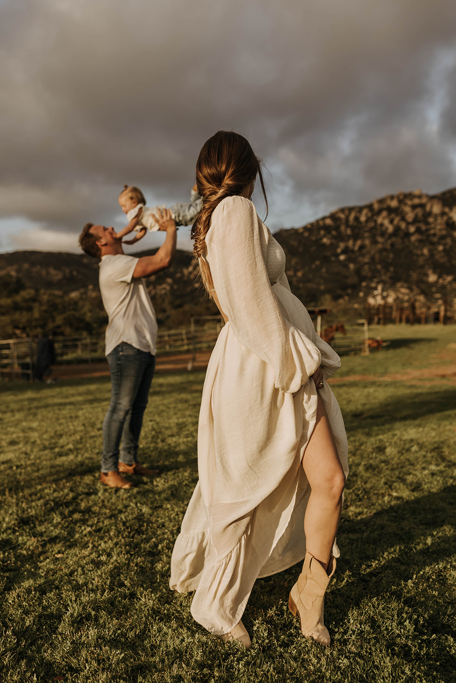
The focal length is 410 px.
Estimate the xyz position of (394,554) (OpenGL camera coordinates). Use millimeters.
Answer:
(949, -1215, -2326)

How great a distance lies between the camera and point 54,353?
50.3 feet

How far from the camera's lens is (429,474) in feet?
12.0

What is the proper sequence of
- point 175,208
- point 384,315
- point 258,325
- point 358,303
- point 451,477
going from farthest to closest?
1. point 358,303
2. point 384,315
3. point 451,477
4. point 175,208
5. point 258,325

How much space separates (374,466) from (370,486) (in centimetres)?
56

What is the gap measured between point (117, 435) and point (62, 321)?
2734 centimetres

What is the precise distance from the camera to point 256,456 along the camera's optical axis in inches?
60.1

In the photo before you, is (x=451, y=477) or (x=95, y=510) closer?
(x=95, y=510)

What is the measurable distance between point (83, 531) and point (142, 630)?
1147 millimetres

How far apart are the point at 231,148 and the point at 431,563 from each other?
2.33 m

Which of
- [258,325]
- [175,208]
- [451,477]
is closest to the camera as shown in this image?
[258,325]

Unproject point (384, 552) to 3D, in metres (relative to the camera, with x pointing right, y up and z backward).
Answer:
(0.90, -1.22, -2.36)

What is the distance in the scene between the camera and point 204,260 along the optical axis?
168 cm

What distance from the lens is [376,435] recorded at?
5.07 meters

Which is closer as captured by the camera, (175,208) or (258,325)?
(258,325)

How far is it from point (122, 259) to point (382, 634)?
2805mm

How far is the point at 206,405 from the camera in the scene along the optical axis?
164 cm

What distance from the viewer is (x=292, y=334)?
1483 millimetres

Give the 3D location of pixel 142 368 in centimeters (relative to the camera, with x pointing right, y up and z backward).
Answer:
(-68, -21, -327)

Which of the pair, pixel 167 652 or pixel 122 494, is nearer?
pixel 167 652

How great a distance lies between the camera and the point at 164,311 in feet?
164

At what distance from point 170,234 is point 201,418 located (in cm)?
177

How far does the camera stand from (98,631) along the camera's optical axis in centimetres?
173
